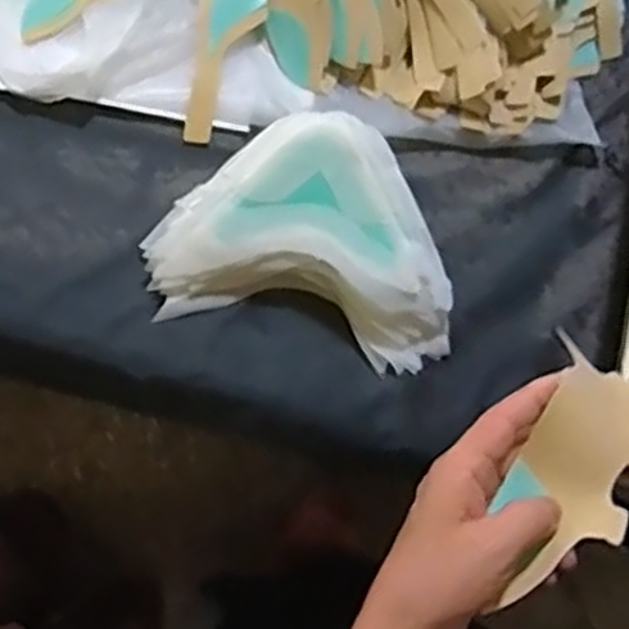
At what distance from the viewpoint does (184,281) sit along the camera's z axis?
1.960 ft

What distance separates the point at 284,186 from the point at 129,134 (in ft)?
0.464

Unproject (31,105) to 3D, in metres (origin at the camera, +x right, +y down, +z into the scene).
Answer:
(-0.214, -0.158, 0.617)

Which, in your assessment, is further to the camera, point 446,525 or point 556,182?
point 556,182

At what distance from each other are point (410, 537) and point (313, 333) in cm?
23.7

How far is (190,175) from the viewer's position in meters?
0.637

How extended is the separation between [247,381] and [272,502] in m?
0.773

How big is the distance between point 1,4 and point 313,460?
902 millimetres

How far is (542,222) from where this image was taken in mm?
678

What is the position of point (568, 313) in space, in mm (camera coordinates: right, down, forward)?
(189, -1, 664)

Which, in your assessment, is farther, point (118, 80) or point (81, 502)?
point (81, 502)

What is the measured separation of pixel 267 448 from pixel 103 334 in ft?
2.694

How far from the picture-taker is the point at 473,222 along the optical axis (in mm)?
664

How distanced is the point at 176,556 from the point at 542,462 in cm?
97.4

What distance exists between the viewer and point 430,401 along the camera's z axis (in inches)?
24.63

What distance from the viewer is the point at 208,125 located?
0.633 metres

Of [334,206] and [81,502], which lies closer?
[334,206]

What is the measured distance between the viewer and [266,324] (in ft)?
2.059

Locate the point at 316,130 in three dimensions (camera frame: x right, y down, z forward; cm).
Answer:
(0.0, -12.6, 57.9)

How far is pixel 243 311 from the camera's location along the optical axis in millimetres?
627

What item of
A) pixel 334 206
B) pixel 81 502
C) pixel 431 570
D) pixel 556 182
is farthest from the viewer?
pixel 81 502

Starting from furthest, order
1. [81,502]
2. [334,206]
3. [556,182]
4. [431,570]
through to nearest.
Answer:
[81,502]
[556,182]
[334,206]
[431,570]

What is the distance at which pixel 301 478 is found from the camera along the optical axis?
4.424 feet
